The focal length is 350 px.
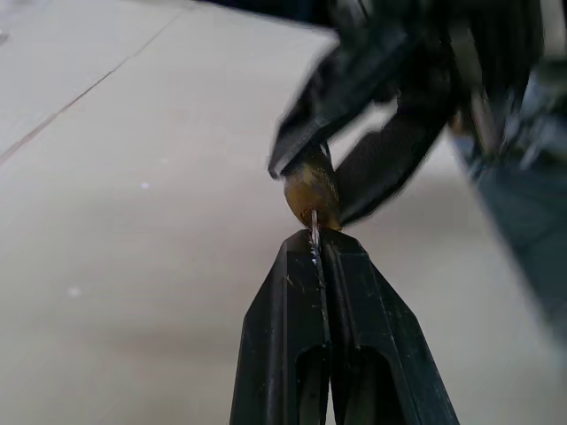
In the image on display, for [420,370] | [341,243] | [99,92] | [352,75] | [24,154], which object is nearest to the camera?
[420,370]

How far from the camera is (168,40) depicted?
1.439ft

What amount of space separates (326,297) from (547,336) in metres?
0.21

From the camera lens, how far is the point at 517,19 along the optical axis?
0.11 meters

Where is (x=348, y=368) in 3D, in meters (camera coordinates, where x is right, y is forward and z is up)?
(0.011, 0.059, -0.027)

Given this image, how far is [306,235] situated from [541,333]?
0.674 ft

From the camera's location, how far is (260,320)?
0.210ft

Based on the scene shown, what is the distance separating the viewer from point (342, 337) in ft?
0.20

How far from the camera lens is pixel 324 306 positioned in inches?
2.56

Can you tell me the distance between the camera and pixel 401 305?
67mm

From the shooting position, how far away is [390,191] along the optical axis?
124 millimetres

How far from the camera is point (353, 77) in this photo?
0.335 feet

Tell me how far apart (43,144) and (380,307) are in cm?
28.0

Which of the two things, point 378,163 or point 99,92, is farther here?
point 99,92

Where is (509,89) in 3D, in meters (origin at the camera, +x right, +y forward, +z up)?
(0.075, 0.116, 0.041)

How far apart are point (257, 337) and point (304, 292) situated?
12 mm

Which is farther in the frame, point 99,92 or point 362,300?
point 99,92

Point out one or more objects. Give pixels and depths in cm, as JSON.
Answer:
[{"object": "padlock", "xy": [312, 188], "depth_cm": 9.9}, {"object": "key", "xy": [314, 233], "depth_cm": 9.3}]
